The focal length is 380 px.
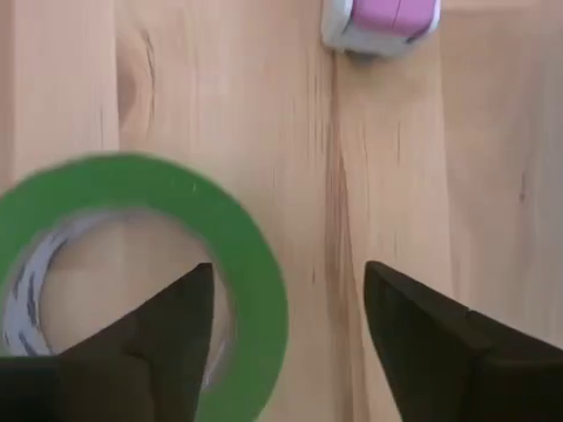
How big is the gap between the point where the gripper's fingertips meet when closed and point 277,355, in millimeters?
40

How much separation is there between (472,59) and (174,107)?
0.430 ft

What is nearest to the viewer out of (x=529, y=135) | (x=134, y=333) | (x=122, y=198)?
(x=134, y=333)

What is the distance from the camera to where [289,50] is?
162 millimetres

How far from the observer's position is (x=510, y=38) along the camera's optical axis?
6.86 inches

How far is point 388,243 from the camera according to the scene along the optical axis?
0.164 metres

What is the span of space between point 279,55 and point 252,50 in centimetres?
1.2

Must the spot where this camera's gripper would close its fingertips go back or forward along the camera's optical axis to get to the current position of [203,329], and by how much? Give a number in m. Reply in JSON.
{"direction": "back", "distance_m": 0.022}

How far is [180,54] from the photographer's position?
0.512ft

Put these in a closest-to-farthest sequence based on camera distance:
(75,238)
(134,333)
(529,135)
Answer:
1. (134,333)
2. (75,238)
3. (529,135)

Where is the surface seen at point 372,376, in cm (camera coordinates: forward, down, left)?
(16.1, 7.0, -3.8)

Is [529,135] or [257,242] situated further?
[529,135]

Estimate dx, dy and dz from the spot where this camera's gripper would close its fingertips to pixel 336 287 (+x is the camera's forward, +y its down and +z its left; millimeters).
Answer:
(51, 13, -20)

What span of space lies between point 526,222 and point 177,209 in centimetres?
14.9

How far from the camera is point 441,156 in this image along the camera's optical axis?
0.553 feet

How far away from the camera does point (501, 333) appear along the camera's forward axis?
69 millimetres

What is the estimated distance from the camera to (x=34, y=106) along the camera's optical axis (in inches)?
5.81

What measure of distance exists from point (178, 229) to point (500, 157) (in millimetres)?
142

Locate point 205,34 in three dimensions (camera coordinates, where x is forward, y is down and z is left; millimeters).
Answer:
(158, -74, 32)

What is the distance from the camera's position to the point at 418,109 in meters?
0.168

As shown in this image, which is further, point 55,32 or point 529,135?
point 529,135

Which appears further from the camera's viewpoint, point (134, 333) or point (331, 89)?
point (331, 89)

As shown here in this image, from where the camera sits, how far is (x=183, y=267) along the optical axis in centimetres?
15.3

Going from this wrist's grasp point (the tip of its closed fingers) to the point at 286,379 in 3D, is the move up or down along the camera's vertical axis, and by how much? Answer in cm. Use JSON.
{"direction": "down", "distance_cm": 5.0}

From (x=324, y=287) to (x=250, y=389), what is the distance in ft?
0.166

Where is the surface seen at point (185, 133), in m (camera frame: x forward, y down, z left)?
(0.155, -0.032, 0.040)
